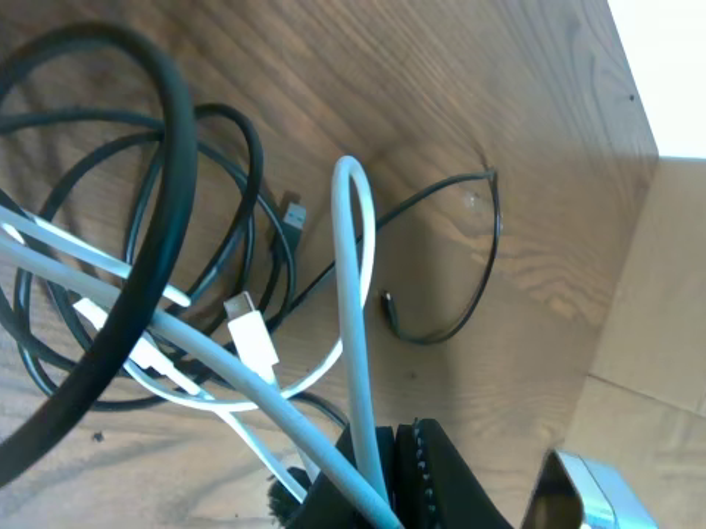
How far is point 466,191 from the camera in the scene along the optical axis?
41.8 centimetres

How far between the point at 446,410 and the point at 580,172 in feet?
1.115

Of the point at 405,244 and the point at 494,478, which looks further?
the point at 494,478

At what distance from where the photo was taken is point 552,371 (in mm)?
674

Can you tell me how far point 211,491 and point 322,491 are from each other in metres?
0.271

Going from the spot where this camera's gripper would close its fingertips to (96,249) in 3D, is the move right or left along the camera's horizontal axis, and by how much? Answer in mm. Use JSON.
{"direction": "left", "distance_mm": 116}

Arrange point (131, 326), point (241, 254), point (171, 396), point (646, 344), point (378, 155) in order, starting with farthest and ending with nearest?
1. point (646, 344)
2. point (378, 155)
3. point (241, 254)
4. point (171, 396)
5. point (131, 326)

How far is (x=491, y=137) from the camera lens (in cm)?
42.6

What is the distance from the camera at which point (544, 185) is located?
0.524 m

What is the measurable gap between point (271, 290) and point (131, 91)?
0.128 metres

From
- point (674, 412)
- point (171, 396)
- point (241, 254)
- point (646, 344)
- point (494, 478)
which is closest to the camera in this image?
point (171, 396)

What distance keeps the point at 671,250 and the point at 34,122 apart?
2.825 feet

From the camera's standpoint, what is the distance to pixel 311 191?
0.977 ft

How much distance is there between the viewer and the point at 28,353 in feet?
0.682

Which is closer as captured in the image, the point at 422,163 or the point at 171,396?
the point at 171,396

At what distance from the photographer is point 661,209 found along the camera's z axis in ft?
2.565

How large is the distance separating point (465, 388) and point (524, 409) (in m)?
0.186

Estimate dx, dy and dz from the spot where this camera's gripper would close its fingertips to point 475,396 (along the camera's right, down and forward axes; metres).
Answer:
(0.132, 0.112, 0.427)

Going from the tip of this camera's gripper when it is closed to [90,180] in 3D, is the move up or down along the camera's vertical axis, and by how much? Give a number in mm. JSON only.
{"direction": "up", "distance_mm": 71}

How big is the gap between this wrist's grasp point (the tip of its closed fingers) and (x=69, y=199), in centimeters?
17.9

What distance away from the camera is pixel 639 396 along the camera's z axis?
732 mm

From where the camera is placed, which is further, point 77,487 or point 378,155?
point 378,155

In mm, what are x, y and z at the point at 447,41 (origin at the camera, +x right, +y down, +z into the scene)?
(72, -167, 354)

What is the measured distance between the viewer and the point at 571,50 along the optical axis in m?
0.493

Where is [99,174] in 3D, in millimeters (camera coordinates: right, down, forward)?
(-110, -39, 214)

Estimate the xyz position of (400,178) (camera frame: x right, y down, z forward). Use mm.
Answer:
(36, -64, 353)

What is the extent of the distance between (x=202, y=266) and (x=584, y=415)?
74.3 cm
